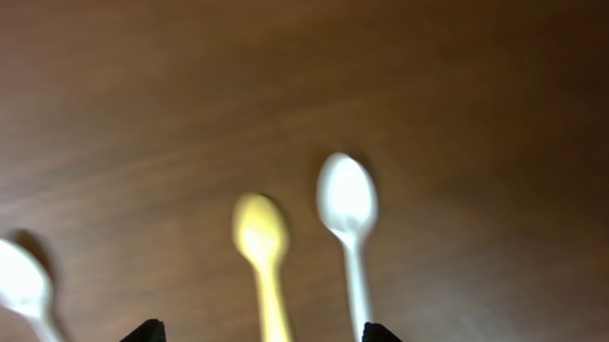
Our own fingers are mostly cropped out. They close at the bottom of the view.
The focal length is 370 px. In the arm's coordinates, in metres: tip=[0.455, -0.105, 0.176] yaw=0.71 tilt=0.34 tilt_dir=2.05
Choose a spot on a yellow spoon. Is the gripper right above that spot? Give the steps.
Yellow spoon: pixel (259, 226)
Where the gripper would land: (244, 228)
Gap right in the picture: about 0.011 m
Gap up in the picture: about 0.001 m
Picture right, in the arm's axes = (cos(yaw), sin(yaw)) = (cos(0.71), sin(0.71)) = (0.758, 0.652)
Picture up, in the arm's axes = (-sin(yaw), cos(yaw)) = (-0.652, 0.758)
Move = gap right * picture right + gap up * picture up = 0.011 * (0.758, 0.652) + 0.001 * (-0.652, 0.758) = (0.008, 0.008) m
Target = tip + move = (0.455, -0.105) + (0.008, 0.008) = (0.463, -0.097) m
Distance to move = sqrt(0.008^2 + 0.008^2) = 0.011 m
Lined up (within 0.02 m)? 0.011 < 0.02, so yes
